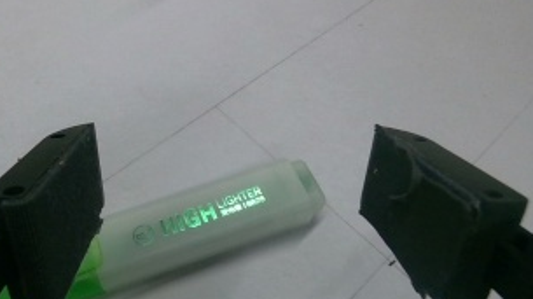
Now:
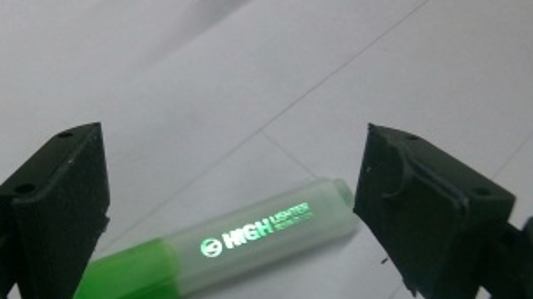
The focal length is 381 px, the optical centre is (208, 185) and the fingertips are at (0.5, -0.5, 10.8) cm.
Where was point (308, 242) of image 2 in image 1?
[259, 231]
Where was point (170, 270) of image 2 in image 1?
[94, 260]
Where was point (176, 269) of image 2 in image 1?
[100, 259]
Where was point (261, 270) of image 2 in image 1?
[205, 263]
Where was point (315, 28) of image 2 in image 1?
[284, 1]
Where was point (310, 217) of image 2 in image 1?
[261, 202]
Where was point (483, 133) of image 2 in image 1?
[463, 116]
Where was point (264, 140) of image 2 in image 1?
[220, 117]
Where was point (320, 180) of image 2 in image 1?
[277, 162]
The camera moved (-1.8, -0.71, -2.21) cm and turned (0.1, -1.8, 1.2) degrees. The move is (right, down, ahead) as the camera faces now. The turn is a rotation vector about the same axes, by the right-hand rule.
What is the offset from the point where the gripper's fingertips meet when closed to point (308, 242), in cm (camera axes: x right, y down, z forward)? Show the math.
Same point in image 1: (259, 231)
Lens distortion: small
Without the rotation = (259, 231) rotated by (-0.1, 1.8, -1.2) degrees = (272, 231)
Shift in x = 272 - 308 = -36 px
Pixels from centre = 272 - 208 = 64 px
Depth = (focal length · move right - pixels from centre · move ahead) / shift = (381 · (-1.8) - 64 · (-2.21)) / (-36) = (-685.8 - (-141.44)) / (-36) = -544.36 / (-36) = 15.1 cm
Right of the camera = (x - centre x) · depth / focal length = (308 - 208) · 15.1 / 381 = 4.0 cm
Down from the camera = (y - centre y) · depth / focal length = (242 - 185) · 15.1 / 381 = 2.3 cm
From the fingertips = (right, down, depth) - fingertips = (4.0, 2.3, 15.1) - (0.5, -0.5, 10.8) = (3.5, 2.8, 4.3) cm
Would closing now pinch that exact spot? no
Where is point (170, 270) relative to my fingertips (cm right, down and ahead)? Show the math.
Same point in image 1: (94, 260)
Lens distortion: small
Without the rotation = (94, 260) rotated by (-0.1, 1.8, -1.2) degrees = (108, 262)
Shift in x = 108 - 170 = -62 px
Pixels from centre = 108 - 208 = -100 px
Depth = (focal length · move right - pixels from centre · move ahead) / shift = (381 · (-1.8) - (-100) · (-2.21)) / (-62) = (-685.8 - 221) / (-62) = -906.8 / (-62) = 14.6 cm
Right of the camera = (x - centre x) · depth / focal length = (170 - 208) · 14.6 / 381 = -1.5 cm
Down from the camera = (y - centre y) · depth / focal length = (270 - 185) · 14.6 / 381 = 3.3 cm
From the fingertips = (right, down, depth) - fingertips = (-1.5, 3.3, 14.6) - (0.5, -0.5, 10.8) = (-2.0, 3.8, 3.8) cm
Would closing now pinch that exact spot? no
